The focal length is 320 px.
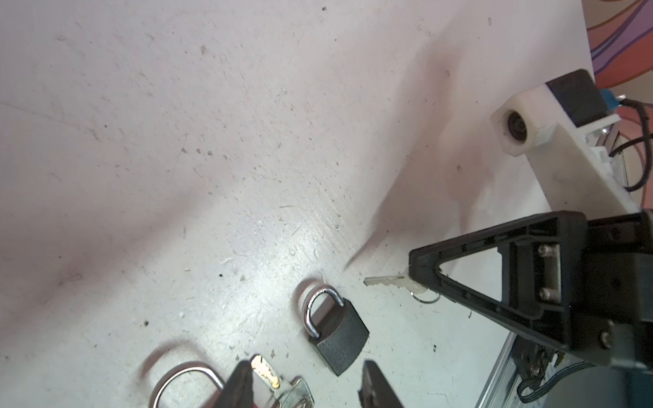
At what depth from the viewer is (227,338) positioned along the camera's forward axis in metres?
0.154

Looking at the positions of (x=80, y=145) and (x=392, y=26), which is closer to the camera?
(x=80, y=145)

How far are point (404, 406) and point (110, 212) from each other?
0.235 meters

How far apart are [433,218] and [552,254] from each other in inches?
3.34

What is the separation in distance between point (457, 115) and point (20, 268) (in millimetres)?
278

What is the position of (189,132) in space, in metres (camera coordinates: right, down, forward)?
(-0.061, -0.030, 0.137)

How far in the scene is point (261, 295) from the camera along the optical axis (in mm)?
164

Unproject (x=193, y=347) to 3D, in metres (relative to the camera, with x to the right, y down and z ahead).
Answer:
(-0.063, 0.063, 0.144)

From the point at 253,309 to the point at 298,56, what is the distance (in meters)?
0.128

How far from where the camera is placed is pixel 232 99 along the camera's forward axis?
148 millimetres

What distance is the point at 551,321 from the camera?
17.2cm

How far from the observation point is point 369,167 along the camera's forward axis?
205mm

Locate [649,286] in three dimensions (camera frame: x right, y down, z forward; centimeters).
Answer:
(13.8, 3.3, 14.5)

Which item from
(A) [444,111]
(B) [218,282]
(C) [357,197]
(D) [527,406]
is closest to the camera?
(B) [218,282]

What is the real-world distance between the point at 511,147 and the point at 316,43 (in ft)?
0.465

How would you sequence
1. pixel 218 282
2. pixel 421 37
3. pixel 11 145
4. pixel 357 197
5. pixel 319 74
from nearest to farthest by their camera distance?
pixel 11 145, pixel 218 282, pixel 319 74, pixel 357 197, pixel 421 37

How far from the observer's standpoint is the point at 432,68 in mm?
239

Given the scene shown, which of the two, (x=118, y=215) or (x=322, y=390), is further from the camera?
(x=322, y=390)

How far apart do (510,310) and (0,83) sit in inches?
9.44

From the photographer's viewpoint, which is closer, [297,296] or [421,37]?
[297,296]

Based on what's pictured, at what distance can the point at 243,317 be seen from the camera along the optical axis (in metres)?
0.159

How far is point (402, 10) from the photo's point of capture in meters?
0.215

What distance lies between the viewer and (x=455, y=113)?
0.851 ft
